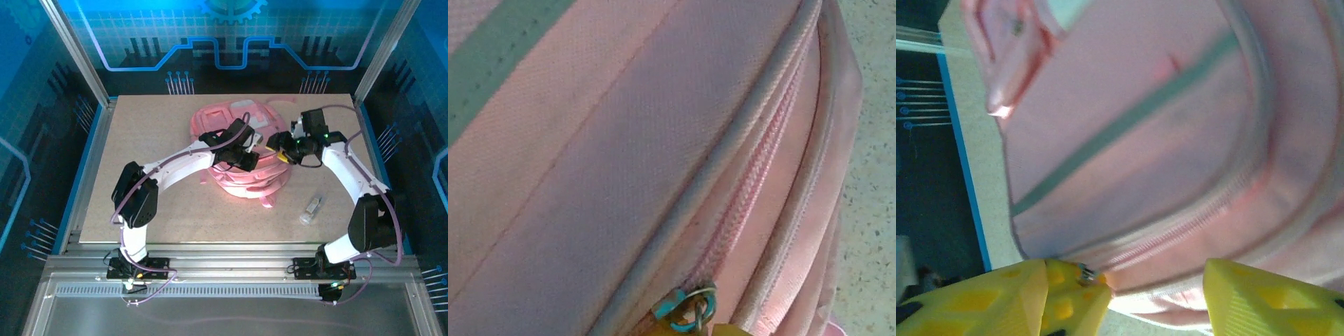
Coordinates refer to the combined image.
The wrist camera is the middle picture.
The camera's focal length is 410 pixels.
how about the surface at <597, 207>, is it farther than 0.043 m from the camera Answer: yes
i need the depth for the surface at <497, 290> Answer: 7.6 cm
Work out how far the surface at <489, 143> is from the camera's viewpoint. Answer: 7.6 cm
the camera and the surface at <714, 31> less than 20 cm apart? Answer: yes
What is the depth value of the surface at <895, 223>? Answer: 26.1 cm
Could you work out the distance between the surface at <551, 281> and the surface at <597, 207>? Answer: 1.6 cm
